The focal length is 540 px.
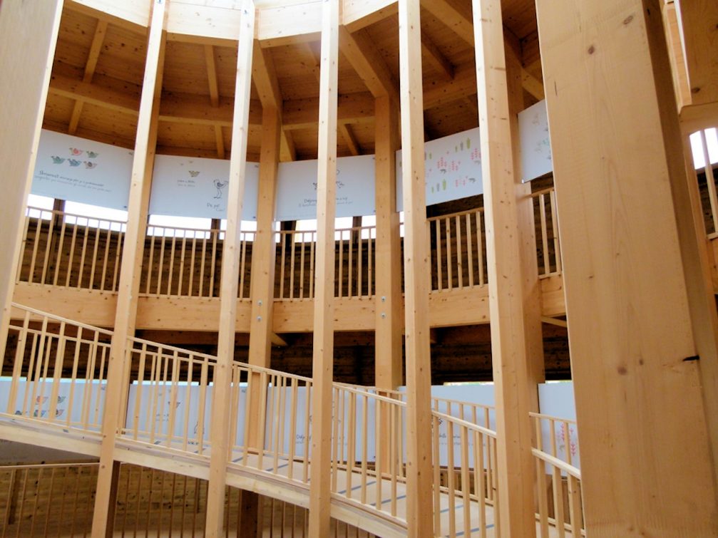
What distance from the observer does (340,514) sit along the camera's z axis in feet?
15.2

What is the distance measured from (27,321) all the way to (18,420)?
990 millimetres

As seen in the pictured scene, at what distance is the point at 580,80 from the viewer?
104cm

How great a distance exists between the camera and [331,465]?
4.97 meters

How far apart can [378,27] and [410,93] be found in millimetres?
3615

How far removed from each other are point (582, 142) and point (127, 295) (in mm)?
5208

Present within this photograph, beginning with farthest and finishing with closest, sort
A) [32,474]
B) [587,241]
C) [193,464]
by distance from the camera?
1. [32,474]
2. [193,464]
3. [587,241]

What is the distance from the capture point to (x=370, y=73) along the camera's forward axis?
7613 mm

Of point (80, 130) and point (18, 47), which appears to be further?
point (80, 130)

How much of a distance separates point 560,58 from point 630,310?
0.51 meters

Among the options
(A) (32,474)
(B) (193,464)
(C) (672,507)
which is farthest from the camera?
(A) (32,474)

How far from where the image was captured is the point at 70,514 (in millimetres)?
8594

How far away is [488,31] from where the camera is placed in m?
3.34

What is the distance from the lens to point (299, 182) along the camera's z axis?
8406mm

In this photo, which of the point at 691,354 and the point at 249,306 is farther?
the point at 249,306

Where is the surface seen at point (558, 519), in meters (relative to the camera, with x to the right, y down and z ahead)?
(1.21, 1.52, 3.31)

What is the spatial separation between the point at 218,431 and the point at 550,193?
5010 millimetres

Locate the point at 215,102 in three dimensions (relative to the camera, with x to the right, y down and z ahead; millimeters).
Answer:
(-2285, -2660, 8680)

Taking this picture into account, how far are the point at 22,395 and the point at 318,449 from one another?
526cm

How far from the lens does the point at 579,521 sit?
3115 millimetres

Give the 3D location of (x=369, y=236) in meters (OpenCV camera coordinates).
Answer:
(0.16, -0.47, 7.93)

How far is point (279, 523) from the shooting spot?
863cm
